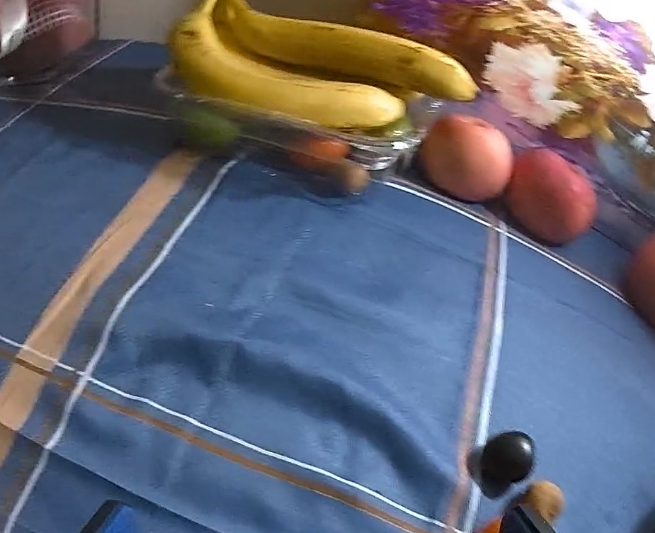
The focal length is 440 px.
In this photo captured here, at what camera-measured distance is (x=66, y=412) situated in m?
0.17

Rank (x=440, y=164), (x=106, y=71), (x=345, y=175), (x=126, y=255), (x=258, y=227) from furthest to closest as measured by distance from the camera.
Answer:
(x=106, y=71) > (x=440, y=164) > (x=345, y=175) > (x=258, y=227) > (x=126, y=255)

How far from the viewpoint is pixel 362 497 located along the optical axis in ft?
0.57

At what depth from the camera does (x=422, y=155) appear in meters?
0.33

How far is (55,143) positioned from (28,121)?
0.212ft

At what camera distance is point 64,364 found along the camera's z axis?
18.4 centimetres

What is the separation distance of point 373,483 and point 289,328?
88 millimetres

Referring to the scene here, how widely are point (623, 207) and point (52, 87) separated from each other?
57.2cm

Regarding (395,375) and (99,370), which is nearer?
(99,370)

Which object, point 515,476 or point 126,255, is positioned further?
point 126,255

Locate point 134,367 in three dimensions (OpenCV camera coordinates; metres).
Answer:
(-0.093, 0.045, 0.191)

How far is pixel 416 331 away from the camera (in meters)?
0.24

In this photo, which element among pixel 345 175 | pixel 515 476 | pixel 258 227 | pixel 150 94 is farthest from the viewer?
pixel 150 94

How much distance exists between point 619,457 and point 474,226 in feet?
0.63

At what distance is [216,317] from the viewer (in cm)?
21.6

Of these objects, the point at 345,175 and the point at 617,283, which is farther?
the point at 617,283

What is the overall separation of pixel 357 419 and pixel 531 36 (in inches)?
12.95

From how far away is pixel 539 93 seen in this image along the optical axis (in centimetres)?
32.5

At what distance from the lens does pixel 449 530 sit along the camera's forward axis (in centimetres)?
16.9

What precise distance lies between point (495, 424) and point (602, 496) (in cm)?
8.9

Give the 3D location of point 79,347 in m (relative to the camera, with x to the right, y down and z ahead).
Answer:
(-0.125, 0.035, 0.191)

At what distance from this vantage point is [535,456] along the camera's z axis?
0.668 ft

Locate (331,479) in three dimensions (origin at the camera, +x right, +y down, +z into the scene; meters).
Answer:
(0.002, 0.093, 0.176)
